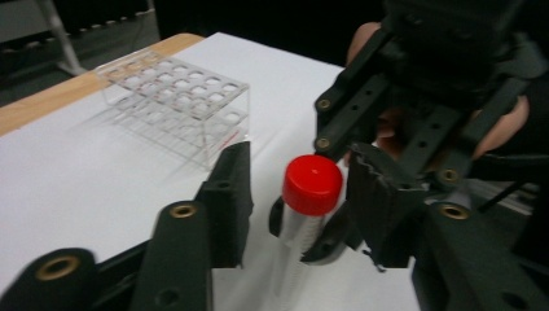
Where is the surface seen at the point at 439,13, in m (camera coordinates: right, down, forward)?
(0.067, -0.057, 0.112)

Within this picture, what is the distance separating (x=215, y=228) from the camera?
7.4cm

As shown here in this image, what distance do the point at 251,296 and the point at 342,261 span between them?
0.083 metres

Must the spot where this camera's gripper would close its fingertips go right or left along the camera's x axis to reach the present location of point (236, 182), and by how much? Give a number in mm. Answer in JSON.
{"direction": "left", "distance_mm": 20}

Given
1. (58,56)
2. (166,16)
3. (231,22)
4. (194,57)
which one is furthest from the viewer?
(58,56)

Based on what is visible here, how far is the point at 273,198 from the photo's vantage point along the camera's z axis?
0.951 ft

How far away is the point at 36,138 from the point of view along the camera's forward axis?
1.072 feet

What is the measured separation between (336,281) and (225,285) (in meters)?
0.090

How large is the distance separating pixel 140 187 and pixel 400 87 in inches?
10.12

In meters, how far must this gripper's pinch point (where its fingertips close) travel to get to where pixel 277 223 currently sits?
0.027

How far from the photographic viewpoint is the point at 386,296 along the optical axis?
22.6 cm

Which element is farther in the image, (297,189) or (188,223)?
(297,189)

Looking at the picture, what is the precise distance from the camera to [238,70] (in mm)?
485

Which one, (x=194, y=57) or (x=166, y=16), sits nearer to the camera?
(x=194, y=57)

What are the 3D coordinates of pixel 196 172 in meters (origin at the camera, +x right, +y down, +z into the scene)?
(-0.085, 0.018, 0.307)

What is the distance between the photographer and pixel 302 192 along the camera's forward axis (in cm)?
9.4

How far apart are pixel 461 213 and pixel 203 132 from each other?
0.243m

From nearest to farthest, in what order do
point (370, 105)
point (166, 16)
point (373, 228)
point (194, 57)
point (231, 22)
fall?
point (373, 228) < point (370, 105) < point (194, 57) < point (231, 22) < point (166, 16)

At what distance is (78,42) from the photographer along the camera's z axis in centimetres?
190.2

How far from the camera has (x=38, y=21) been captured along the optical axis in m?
1.384

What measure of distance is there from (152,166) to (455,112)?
285mm

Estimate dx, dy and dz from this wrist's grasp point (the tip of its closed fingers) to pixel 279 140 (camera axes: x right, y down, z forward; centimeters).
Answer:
(-0.4, -2.7, 24.4)

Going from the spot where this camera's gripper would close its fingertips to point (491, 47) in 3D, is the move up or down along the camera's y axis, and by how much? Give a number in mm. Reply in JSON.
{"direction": "up", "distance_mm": 50}

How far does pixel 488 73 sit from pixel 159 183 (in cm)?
28.1

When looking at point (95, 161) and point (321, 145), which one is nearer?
point (321, 145)

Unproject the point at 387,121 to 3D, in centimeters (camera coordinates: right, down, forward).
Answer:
(7.1, -2.2, 17.5)

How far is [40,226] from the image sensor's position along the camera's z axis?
0.247 m
